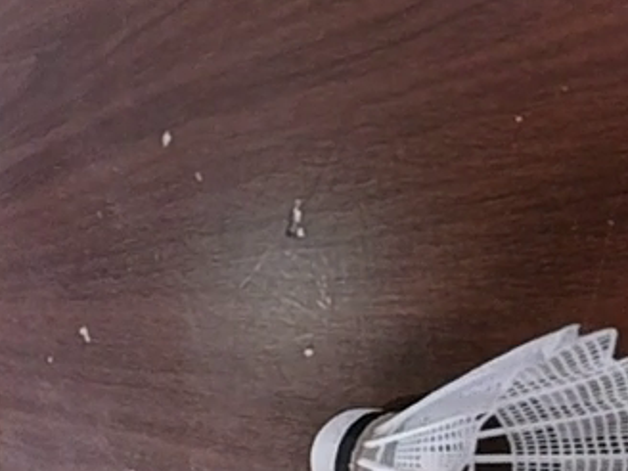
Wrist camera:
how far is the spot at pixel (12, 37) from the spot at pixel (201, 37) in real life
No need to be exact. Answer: 13 cm
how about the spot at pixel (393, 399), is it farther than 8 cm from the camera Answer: yes
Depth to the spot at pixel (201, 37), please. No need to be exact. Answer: 20 cm
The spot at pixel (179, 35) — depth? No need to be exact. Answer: 20 cm
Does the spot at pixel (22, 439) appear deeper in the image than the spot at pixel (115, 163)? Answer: yes
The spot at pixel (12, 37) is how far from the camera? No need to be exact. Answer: 27 cm
